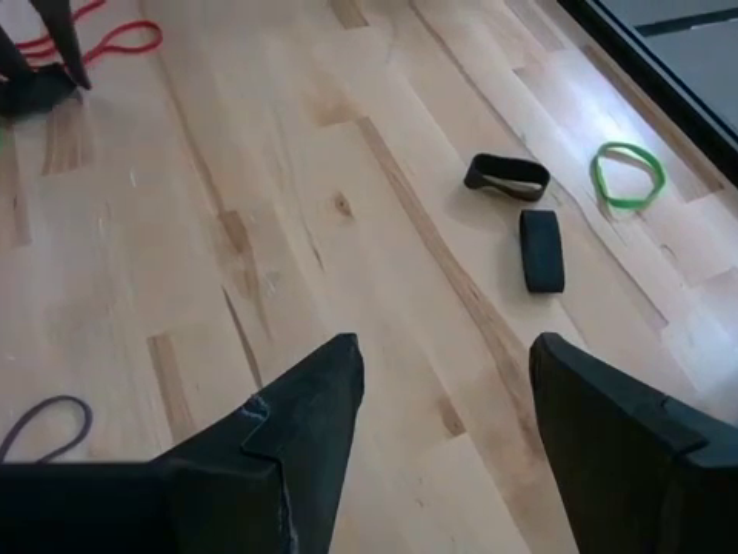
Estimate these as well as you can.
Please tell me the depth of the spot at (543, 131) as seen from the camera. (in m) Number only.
0.36
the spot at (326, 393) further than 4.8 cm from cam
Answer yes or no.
yes
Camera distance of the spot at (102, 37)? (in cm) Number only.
38
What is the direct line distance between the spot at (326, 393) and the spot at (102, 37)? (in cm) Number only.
41
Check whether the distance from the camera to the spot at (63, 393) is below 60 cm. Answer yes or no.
yes
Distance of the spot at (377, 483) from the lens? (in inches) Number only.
9
